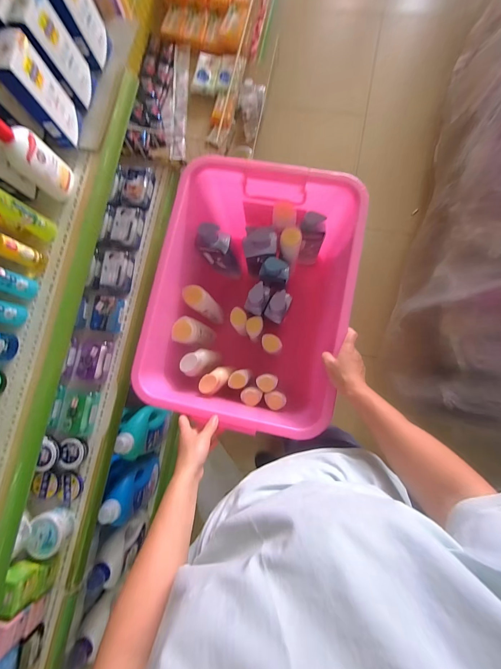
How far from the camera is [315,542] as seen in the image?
229 millimetres

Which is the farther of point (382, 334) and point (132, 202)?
point (382, 334)

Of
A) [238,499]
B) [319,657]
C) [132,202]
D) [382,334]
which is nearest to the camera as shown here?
[319,657]

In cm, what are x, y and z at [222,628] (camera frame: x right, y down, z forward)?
(-2.0, 21.2, 20.5)

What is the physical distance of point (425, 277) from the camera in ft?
3.62

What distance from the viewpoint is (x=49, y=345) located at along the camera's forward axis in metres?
0.54

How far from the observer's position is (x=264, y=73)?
4.716 feet

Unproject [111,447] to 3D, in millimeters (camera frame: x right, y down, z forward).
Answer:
(-394, 321, 803)

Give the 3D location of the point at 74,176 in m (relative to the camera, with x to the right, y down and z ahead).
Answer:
(-0.350, -0.315, 0.563)

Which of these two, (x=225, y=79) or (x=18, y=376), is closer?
(x=18, y=376)

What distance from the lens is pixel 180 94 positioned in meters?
0.88

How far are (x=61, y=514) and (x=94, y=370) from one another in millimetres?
384

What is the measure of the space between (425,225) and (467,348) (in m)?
0.54

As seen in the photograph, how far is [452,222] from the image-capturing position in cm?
106.6

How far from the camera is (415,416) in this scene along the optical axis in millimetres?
1090

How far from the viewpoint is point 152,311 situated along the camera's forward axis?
0.59 metres

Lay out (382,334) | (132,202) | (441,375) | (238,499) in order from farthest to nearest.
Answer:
(382,334) → (441,375) → (132,202) → (238,499)

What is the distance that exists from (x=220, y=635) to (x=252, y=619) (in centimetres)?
2.5

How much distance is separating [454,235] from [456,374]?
50.6cm

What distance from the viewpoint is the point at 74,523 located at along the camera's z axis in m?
0.75

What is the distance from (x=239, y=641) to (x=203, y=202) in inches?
29.27

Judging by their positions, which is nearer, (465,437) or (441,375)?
(465,437)

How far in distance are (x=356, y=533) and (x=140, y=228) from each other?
86.5 centimetres
